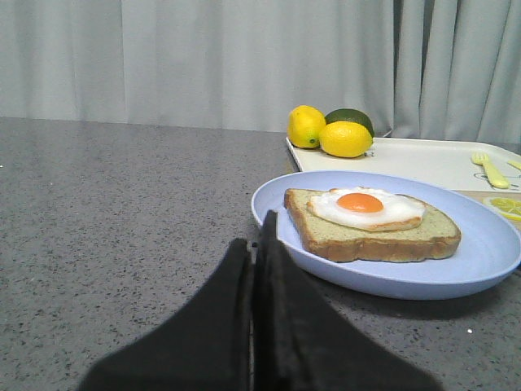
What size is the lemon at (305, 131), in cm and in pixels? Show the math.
Real size ≈ 7.1 cm
Opposite edges: (303, 148), (309, 106)
Size in pixels = √((309 - 303)² + (148 - 106)²) = 42 px
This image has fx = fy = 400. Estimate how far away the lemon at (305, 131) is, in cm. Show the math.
Depth = focal length × real size / size in pixels = 400 × 7.1 / 42 = 67.6 cm
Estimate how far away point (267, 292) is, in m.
0.097
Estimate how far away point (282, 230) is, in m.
0.363
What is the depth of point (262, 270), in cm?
11.0
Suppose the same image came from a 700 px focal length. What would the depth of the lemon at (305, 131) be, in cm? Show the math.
Depth = focal length × real size / size in pixels = 700 × 7.1 / 42 = 118.3 cm
